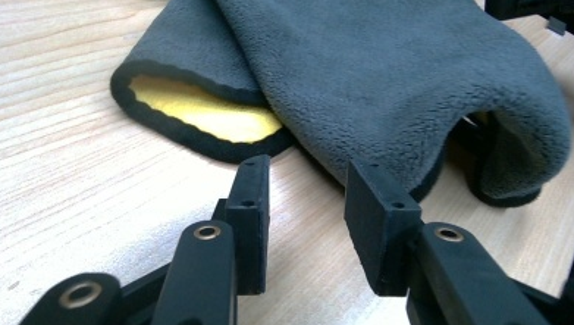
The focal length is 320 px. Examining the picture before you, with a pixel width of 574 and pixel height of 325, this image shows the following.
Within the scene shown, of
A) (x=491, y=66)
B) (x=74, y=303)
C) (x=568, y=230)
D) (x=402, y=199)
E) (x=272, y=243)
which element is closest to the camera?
(x=74, y=303)

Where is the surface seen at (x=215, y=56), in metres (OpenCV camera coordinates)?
(-0.039, -0.057, 0.171)

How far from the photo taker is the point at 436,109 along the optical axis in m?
0.149

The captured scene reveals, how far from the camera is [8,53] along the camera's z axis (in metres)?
0.150

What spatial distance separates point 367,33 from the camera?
0.214 metres

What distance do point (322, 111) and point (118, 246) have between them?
0.348 feet

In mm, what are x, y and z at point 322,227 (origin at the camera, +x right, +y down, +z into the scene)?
(16, 29, 143)

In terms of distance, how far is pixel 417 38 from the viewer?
21.3 centimetres

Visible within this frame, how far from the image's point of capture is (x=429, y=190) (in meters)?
0.172

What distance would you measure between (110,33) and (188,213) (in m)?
0.124

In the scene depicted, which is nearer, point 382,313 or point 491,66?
point 382,313

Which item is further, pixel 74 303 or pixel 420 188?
pixel 420 188

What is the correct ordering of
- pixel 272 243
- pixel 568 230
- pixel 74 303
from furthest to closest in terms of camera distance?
pixel 568 230 → pixel 272 243 → pixel 74 303

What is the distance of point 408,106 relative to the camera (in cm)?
16.1

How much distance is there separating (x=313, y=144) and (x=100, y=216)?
3.77 inches

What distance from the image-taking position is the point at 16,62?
0.148 metres

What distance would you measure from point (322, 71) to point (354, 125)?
0.136 ft

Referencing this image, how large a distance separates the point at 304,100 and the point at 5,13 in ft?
0.545

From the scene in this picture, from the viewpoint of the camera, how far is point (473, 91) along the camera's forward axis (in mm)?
147

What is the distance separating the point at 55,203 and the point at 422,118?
15.7cm

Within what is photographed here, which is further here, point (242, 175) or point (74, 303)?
point (242, 175)

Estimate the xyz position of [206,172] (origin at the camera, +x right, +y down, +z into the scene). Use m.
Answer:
(-0.036, 0.005, 0.142)

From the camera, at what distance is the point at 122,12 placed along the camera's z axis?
0.632 feet
